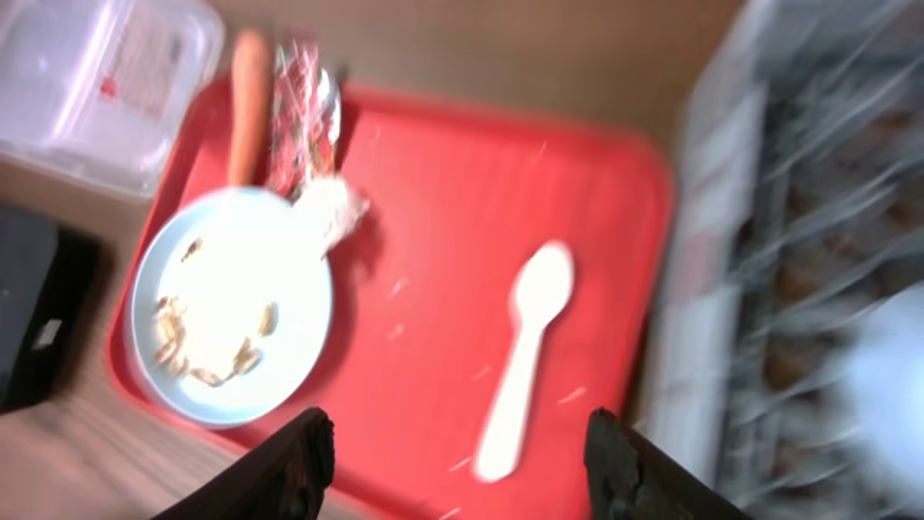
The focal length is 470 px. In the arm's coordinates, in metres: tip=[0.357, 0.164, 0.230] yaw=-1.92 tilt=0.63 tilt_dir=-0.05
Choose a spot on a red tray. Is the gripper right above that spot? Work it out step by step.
Red tray: at (482, 182)
Going straight down, the gripper lands at: (530, 365)
Offset right in the image ≈ -0.032 m
Offset up in the image ≈ 0.133 m
Image right, in the arm's axes = (cos(yaw), sin(yaw)) = (cos(-1.92), sin(-1.92)) = (-0.342, -0.940)
Image up, in the arm's axes = (-sin(yaw), cos(yaw)) = (0.940, -0.342)
Move = offset right × image right + offset up × image up = -0.032 × (-0.342, -0.940) + 0.133 × (0.940, -0.342) = (0.136, -0.015) m
Goal = tip + move = (0.357, 0.164) + (0.136, -0.015) = (0.493, 0.149) m
Distance to move = √(0.136² + (-0.015)²) = 0.137 m
Lined up (within 0.02 m)? 0.137 ≥ 0.02, so no
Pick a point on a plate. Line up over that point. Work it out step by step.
Plate: at (277, 272)
Going straight down, the gripper lands at: (530, 365)
Offset right in the image ≈ -0.198 m
Offset up in the image ≈ 0.070 m
Image right, in the arm's axes = (cos(yaw), sin(yaw)) = (cos(-1.92), sin(-1.92)) = (-0.342, -0.940)
Image up, in the arm's axes = (-sin(yaw), cos(yaw)) = (0.940, -0.342)
Move = offset right × image right + offset up × image up = -0.198 × (-0.342, -0.940) + 0.070 × (0.940, -0.342) = (0.134, 0.162) m
Goal = tip + move = (0.357, 0.164) + (0.134, 0.162) = (0.491, 0.326) m
Distance to move = √(0.134² + 0.162²) = 0.210 m
Lined up before the move (within 0.02 m)? 0.210 ≥ 0.02, so no
